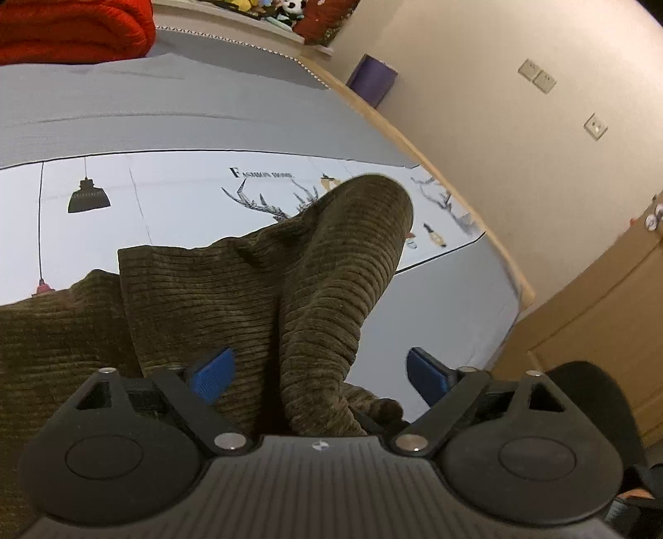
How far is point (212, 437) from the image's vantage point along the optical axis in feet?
0.200

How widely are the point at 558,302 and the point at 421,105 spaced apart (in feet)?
3.685

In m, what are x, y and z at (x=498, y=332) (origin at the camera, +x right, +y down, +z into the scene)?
(0.417, 0.129, 0.648)

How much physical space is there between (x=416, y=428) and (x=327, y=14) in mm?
1732

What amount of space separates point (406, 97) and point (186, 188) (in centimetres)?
140.5

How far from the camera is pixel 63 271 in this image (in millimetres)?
237

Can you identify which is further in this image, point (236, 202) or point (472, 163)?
point (472, 163)

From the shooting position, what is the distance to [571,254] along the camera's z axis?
102.3cm

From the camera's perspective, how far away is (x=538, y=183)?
3.508ft

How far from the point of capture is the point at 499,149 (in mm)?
1144

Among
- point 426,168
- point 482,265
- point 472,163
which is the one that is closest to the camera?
point 482,265

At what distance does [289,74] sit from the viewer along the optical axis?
3.453 ft

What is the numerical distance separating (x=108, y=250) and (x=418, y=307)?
48.3 centimetres

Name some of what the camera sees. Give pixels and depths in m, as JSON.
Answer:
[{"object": "bed", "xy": [207, 120], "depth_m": 0.550}]

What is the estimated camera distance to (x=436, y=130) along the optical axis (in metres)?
1.318

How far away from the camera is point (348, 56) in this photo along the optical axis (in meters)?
1.359

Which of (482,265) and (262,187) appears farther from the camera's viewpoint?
(482,265)

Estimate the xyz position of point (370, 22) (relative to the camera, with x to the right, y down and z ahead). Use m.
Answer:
(0.247, -1.380, 1.215)
